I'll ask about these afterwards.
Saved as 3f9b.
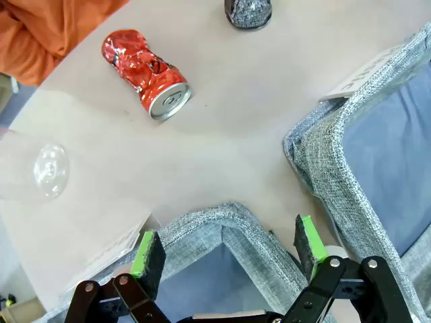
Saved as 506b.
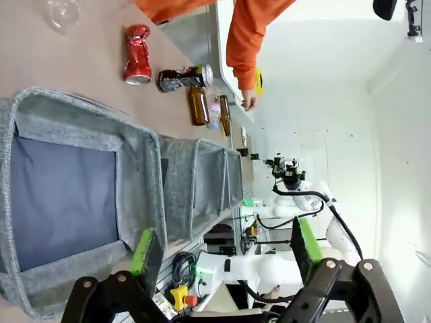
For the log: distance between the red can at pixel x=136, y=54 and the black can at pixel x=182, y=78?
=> about 14.6 cm
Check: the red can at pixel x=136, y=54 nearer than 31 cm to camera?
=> nope
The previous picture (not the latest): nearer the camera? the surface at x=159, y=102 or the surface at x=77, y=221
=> the surface at x=159, y=102
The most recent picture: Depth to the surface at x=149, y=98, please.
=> about 52.7 cm
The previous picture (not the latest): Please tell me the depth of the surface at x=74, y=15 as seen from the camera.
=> about 26.4 cm
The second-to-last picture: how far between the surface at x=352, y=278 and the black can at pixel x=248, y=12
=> about 26.1 cm
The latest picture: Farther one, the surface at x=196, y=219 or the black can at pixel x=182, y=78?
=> the surface at x=196, y=219
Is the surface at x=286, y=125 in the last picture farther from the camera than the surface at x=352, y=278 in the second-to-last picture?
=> yep
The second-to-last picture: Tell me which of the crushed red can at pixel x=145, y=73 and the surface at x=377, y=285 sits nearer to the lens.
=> the surface at x=377, y=285
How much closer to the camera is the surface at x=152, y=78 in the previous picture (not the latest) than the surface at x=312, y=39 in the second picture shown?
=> 174.4 cm
